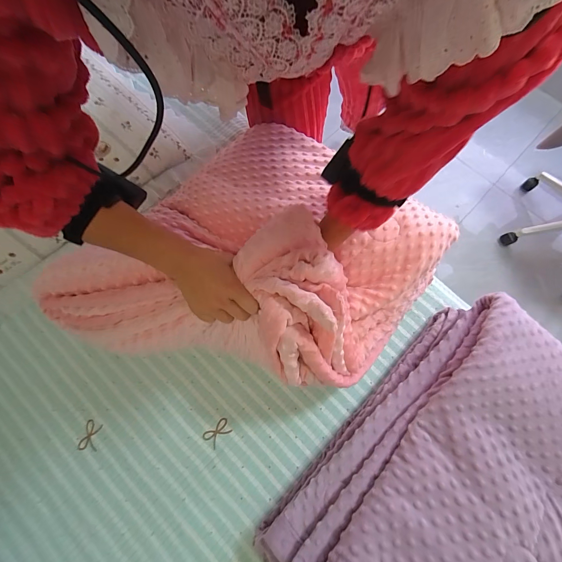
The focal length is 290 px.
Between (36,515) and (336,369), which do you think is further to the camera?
(36,515)

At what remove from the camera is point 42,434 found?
0.604 m

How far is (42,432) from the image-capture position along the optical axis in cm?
60.6

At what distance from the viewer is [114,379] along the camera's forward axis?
62.4 centimetres

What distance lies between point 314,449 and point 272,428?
0.308ft

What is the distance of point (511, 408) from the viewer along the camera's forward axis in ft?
1.448

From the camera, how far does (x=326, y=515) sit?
0.439 metres

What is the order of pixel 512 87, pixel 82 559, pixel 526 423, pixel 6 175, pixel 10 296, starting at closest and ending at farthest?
pixel 512 87 < pixel 6 175 < pixel 526 423 < pixel 82 559 < pixel 10 296

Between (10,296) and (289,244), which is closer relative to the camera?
(289,244)

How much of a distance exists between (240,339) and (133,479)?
0.386 metres

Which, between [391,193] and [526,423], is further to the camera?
[526,423]

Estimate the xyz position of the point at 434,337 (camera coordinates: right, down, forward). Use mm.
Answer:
(315, 116, 587)

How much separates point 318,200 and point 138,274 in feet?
1.091

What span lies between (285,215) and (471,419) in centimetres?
41.8

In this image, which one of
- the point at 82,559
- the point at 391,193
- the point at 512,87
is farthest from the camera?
the point at 82,559

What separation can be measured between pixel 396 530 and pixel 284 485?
0.251m

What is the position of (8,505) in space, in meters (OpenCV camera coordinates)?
(-0.535, 0.440, 0.562)

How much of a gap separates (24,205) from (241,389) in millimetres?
496

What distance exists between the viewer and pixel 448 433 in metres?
0.434

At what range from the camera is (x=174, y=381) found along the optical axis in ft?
2.091

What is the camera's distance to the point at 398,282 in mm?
501

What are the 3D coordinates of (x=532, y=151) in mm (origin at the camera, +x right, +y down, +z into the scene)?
(1316, -679, 1499)

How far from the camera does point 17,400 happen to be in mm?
624
